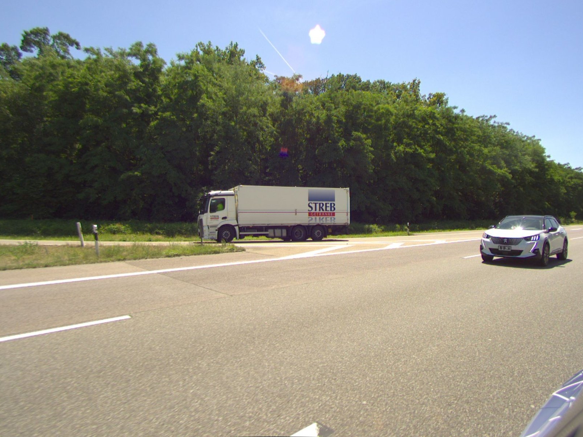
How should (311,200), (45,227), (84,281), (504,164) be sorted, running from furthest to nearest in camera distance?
1. (504,164)
2. (45,227)
3. (311,200)
4. (84,281)

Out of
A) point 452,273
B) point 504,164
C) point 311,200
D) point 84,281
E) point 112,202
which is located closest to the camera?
point 84,281

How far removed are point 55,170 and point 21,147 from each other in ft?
11.1

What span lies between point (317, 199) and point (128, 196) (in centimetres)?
1889

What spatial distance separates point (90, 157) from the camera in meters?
29.5

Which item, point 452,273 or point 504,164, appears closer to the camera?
point 452,273

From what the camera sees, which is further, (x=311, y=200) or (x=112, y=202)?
(x=112, y=202)

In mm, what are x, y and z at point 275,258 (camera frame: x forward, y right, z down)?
(12214, -541, 1300)

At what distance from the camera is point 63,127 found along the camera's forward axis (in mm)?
29777

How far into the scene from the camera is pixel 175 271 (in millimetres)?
9242

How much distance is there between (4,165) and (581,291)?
3835 cm

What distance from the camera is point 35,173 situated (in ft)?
97.9

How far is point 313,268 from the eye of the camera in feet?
32.7

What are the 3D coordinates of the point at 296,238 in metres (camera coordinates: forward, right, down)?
(22.91, 0.30, 1.22)

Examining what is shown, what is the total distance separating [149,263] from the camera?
1064 centimetres

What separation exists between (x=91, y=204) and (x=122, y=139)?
653 centimetres

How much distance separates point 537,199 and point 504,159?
2137 centimetres

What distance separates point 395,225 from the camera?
36174 mm

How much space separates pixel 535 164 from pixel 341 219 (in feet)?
170

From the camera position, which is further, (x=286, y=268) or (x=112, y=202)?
(x=112, y=202)

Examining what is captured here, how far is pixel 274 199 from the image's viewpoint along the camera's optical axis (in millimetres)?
21940

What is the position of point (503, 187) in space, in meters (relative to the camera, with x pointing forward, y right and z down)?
(60.21, 34.25, -4.79)

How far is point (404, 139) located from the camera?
43.7 metres
